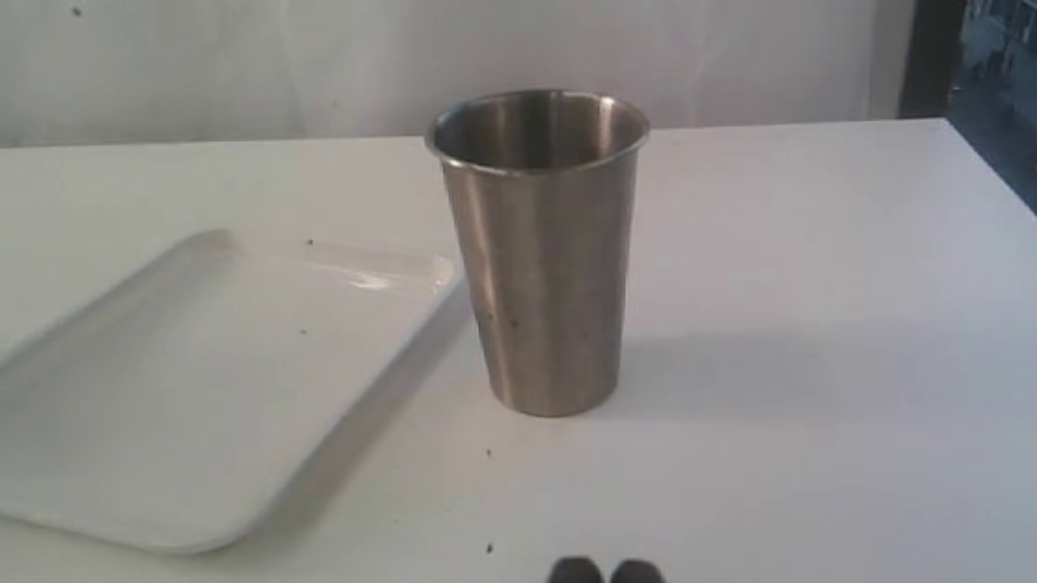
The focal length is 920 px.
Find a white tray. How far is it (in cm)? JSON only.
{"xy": [187, 382], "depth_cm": 44.4}
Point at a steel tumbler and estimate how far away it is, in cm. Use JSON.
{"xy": [540, 252], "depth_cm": 35.0}
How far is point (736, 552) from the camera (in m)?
0.344
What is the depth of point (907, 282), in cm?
51.2
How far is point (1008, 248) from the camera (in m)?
0.544
